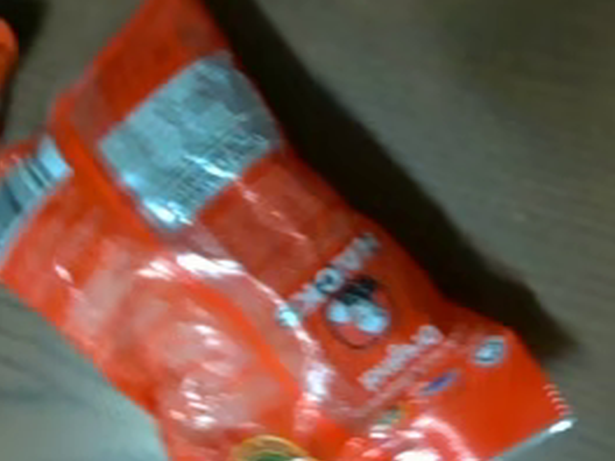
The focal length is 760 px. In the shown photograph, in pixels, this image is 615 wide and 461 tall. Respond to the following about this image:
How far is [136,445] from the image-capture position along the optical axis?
0.26 m

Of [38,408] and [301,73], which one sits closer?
[301,73]

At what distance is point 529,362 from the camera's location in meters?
0.20

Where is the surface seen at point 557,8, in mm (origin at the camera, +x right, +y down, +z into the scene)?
(67, -59, 202)

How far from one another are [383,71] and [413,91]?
0.01 m

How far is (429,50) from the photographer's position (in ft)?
0.69

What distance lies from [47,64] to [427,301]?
5.52 inches

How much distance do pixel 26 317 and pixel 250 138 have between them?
11.4 cm

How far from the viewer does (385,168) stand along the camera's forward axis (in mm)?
220

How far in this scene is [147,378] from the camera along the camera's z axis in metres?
0.22

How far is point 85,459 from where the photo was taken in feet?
0.86

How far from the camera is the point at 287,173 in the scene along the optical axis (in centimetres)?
19.9

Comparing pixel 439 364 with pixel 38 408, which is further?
pixel 38 408

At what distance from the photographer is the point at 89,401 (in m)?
0.26

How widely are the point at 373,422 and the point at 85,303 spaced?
86 millimetres

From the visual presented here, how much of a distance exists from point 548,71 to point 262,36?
0.08m

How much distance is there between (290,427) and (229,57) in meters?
0.10

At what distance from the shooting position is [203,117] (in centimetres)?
19.9

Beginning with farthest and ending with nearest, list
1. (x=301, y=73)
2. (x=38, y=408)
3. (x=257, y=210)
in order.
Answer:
1. (x=38, y=408)
2. (x=301, y=73)
3. (x=257, y=210)

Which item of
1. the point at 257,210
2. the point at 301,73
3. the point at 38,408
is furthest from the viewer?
the point at 38,408

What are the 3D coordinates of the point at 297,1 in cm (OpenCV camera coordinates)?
(-0.3, -6.6, 21.8)

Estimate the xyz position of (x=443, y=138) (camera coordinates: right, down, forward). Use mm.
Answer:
(39, -26, 215)
